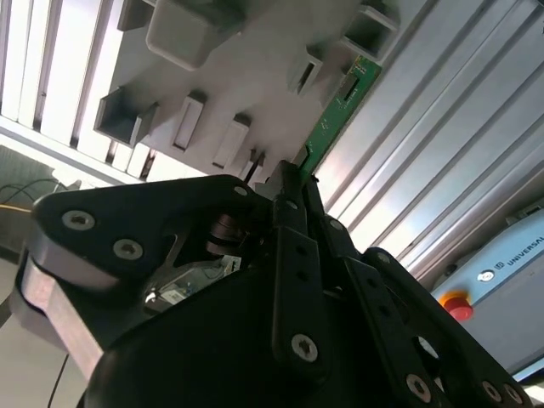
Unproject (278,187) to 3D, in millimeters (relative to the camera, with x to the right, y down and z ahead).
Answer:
(3, -6, 143)

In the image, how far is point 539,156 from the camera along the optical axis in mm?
334

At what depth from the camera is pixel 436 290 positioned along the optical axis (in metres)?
0.396

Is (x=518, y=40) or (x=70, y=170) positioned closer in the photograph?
(x=518, y=40)

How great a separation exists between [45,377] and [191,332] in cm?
161.7

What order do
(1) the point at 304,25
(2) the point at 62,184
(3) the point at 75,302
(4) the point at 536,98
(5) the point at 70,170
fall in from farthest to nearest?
1. (2) the point at 62,184
2. (5) the point at 70,170
3. (4) the point at 536,98
4. (1) the point at 304,25
5. (3) the point at 75,302

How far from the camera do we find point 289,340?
0.217ft

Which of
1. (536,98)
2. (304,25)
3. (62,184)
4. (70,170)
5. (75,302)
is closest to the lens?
(75,302)

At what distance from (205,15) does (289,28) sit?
0.141 m

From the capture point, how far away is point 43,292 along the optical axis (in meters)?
0.075

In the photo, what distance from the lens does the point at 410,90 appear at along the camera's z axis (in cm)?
30.8

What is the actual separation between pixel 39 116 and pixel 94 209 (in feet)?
1.140

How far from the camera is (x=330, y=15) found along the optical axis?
0.904ft

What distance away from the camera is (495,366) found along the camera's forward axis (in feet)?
0.299

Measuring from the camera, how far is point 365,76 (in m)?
0.147

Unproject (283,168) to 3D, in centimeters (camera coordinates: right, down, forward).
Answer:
(0.6, -1.5, 15.7)

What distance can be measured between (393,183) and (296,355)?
12.88 inches

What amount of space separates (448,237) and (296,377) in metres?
0.390

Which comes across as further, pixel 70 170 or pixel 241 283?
pixel 70 170

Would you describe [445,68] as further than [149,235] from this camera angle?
Yes

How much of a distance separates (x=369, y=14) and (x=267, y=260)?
224 mm

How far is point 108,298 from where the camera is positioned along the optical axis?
7.2cm

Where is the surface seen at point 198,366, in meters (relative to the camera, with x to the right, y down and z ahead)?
(-0.013, 0.030, 0.060)
